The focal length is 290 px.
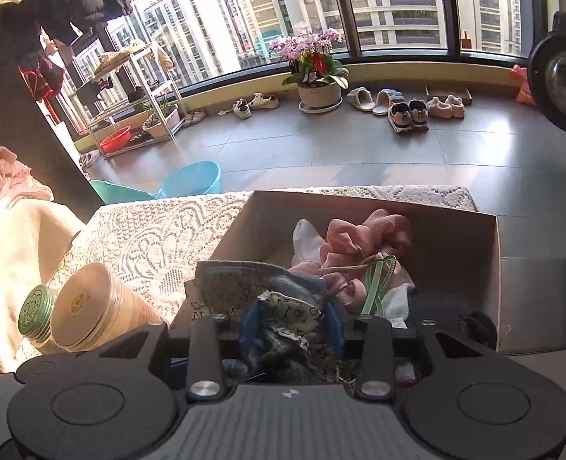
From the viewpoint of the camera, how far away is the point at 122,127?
2324mm

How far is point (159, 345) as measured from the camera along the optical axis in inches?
2.86

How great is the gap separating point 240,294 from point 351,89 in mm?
1788

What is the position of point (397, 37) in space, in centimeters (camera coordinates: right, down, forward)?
(73.0, -125.2, 145.9)

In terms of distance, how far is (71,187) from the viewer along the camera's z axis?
2.808ft

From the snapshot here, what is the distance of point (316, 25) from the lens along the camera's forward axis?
1583 mm

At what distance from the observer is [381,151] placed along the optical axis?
1219 mm

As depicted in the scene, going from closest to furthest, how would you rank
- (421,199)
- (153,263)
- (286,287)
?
1. (286,287)
2. (421,199)
3. (153,263)

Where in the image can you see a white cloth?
(307, 241)

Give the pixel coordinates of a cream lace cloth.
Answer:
(152, 237)

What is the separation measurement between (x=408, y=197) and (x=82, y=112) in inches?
115.08

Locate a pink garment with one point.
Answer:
(365, 237)

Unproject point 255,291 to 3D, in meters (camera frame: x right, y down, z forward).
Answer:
(-0.013, 0.030, 0.139)

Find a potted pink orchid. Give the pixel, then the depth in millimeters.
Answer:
(318, 70), 1453 millimeters

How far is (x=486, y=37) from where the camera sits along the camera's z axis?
120.5 cm

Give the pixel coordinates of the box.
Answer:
(493,268)

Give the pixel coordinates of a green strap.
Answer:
(380, 284)

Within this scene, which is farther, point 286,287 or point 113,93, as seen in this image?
point 113,93

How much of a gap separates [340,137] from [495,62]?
124.8 centimetres

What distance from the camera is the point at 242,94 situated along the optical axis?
6.273 ft

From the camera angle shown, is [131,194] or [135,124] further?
[135,124]

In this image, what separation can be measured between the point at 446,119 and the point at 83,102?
109.07 inches

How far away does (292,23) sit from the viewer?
1.62 meters
